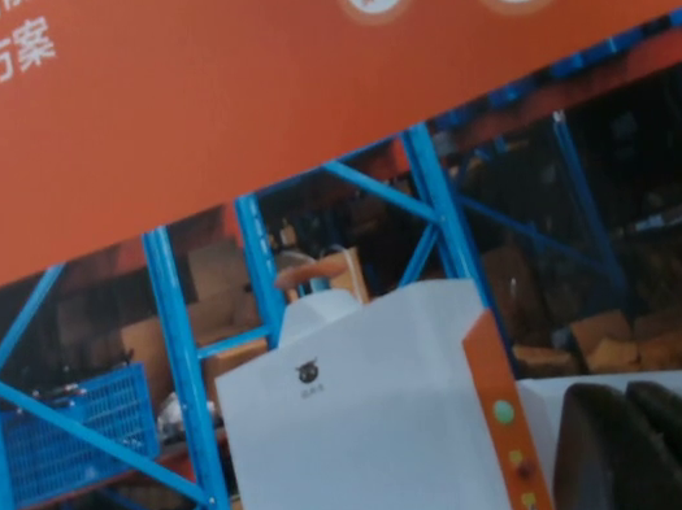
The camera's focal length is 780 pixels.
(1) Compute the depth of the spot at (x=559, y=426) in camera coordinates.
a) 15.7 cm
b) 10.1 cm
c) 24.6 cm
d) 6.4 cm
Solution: b
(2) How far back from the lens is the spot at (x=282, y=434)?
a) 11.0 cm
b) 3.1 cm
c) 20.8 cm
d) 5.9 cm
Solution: a
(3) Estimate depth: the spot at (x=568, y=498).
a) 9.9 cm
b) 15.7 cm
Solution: a
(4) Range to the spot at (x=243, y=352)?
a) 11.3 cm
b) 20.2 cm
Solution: a
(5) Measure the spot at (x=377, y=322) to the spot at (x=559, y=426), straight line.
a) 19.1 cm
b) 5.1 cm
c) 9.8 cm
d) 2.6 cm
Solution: d
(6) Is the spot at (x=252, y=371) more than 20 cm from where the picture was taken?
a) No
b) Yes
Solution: a
